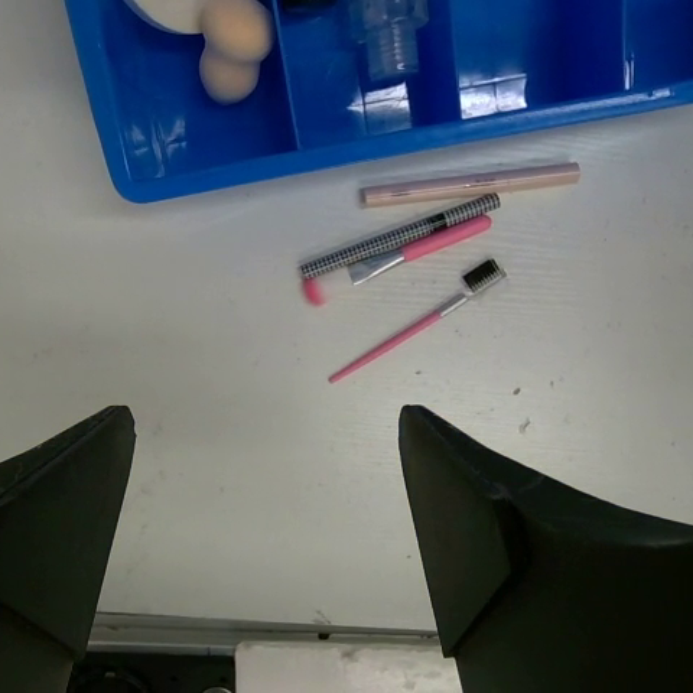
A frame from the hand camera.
Give the straight-line distance between the peach sponge at x=230, y=70 and the tool tip.
1) 22 cm
2) 38 cm
1)
Compared with the jaws, is the thin pink sticks at x=448, y=237 on the left or the right?
1) left
2) right
2)
Checking: how far is the thin pink sticks at x=448, y=237 from my camera right now?
1) 35 cm
2) 72 cm
1)
